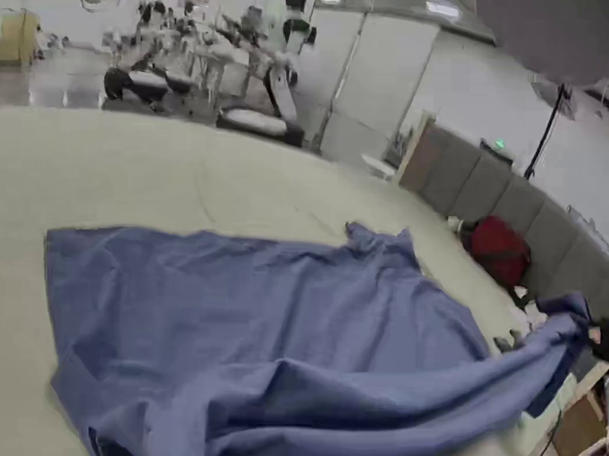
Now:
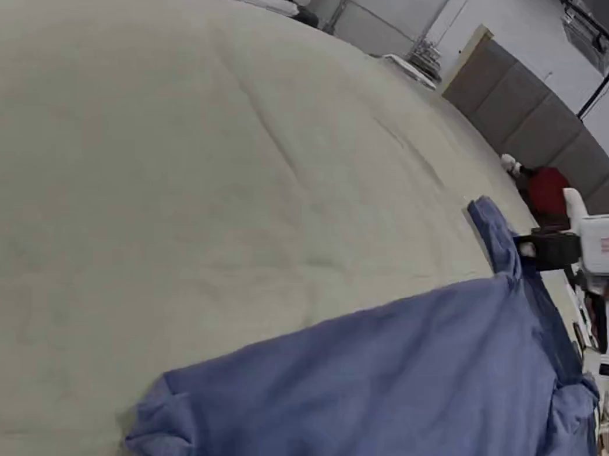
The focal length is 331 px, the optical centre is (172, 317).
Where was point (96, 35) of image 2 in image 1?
[124, 161]
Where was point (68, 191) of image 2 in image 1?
[115, 230]
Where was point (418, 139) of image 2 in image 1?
[333, 212]
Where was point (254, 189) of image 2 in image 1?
[194, 234]
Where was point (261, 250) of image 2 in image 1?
[192, 253]
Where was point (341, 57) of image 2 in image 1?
[292, 164]
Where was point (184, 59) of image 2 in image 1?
[172, 177]
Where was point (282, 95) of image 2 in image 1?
[225, 195]
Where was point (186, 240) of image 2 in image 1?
[160, 248]
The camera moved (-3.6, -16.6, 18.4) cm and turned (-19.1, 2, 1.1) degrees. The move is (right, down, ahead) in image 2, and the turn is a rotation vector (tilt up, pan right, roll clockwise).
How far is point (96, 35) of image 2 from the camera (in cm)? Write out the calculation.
In image 1: (124, 161)
Lens distortion: too large to triangulate
Estimated depth ≈ 25.4 cm
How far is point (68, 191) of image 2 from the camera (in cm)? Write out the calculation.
In image 1: (115, 230)
Lens distortion: too large to triangulate
Estimated depth ≈ 14.9 cm
